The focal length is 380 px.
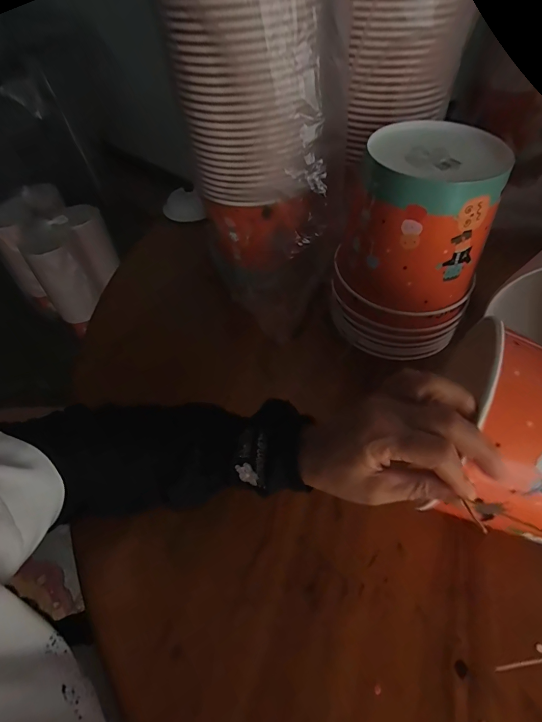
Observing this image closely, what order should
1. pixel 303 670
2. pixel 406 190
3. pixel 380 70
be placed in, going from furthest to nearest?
1. pixel 380 70
2. pixel 406 190
3. pixel 303 670

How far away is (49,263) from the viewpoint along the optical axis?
112.8 cm

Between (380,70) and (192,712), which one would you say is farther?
(380,70)

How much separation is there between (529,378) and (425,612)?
0.657 feet

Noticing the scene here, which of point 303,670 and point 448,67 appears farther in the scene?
point 448,67

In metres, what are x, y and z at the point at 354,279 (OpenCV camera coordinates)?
(0.091, -0.089, 0.411)

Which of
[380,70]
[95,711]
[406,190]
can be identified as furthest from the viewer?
[380,70]

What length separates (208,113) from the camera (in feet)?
1.186

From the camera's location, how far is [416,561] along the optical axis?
1.047 ft

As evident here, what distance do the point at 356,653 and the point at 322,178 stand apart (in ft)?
1.365

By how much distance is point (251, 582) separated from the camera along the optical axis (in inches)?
12.16

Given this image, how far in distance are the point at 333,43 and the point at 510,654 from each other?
515 millimetres

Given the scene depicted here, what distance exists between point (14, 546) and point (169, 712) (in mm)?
156

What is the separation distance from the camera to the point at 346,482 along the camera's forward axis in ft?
0.817

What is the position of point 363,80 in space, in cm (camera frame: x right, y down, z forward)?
(10.0, -30.1, 40.3)

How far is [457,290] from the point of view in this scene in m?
0.392

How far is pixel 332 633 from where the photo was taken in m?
0.289

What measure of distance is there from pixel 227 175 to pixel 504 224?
411 millimetres

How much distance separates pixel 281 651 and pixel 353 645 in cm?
5.5

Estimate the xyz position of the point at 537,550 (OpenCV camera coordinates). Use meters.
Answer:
(0.223, 0.159, 0.314)

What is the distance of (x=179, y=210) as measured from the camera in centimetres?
68.9

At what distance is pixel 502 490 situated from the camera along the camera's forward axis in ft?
0.810

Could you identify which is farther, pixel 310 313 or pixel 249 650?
pixel 310 313
